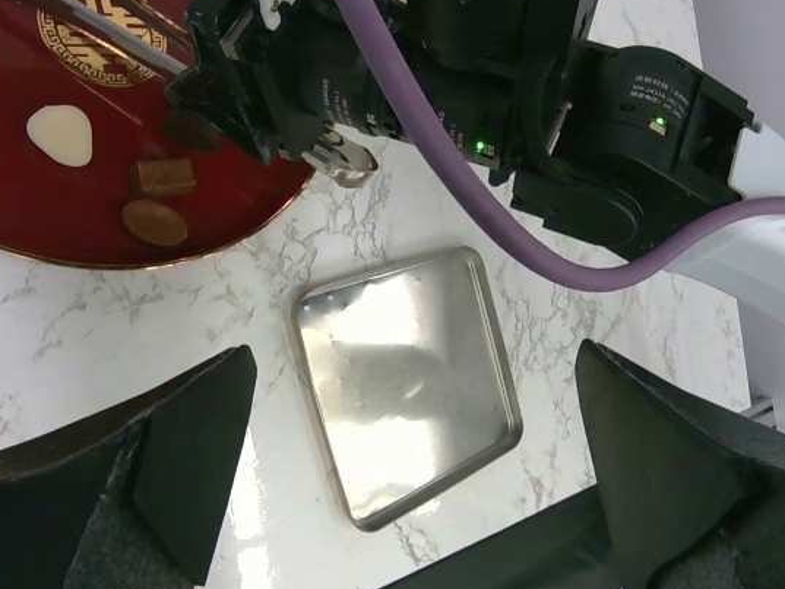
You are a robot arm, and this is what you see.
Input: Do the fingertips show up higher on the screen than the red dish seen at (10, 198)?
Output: no
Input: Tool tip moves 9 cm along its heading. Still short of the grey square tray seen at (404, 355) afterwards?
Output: yes
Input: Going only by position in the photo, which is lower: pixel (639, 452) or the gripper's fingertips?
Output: pixel (639, 452)
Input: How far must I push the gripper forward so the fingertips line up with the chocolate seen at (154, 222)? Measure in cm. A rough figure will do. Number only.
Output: 16
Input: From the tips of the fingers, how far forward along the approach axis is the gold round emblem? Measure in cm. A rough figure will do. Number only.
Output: 24
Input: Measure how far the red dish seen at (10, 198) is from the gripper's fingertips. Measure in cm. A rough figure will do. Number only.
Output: 28
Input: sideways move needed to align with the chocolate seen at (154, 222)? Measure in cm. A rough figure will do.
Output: left 16
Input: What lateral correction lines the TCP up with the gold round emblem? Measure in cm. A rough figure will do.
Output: left 20
